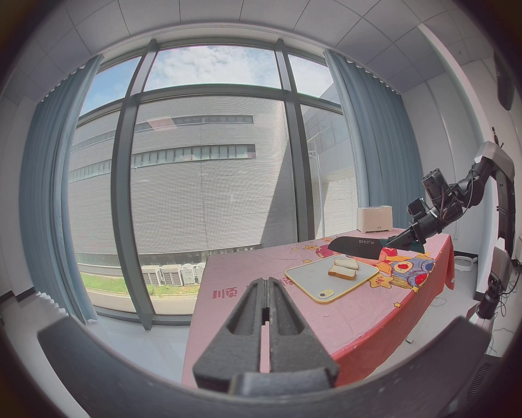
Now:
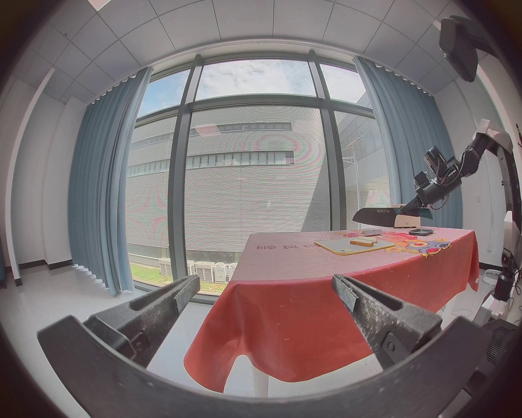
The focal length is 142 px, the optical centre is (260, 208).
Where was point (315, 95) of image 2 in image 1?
[280, 87]
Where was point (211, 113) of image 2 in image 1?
[160, 106]
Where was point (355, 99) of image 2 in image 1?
[320, 92]
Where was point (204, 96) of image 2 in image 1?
[155, 85]
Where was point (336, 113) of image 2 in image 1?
[302, 107]
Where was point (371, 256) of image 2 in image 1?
[358, 302]
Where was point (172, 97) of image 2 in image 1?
[120, 88]
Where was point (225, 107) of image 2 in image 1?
[177, 98]
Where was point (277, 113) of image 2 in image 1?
[237, 105]
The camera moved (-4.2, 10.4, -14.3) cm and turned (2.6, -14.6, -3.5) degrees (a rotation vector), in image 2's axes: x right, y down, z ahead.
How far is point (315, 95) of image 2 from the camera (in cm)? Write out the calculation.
Match in image 1: (280, 87)
Lens distortion: too large to triangulate
Depth ≈ 125.2 cm
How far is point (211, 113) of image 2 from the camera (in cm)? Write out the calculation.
Match in image 1: (160, 106)
Lens distortion: too large to triangulate
Depth ≈ 125.7 cm
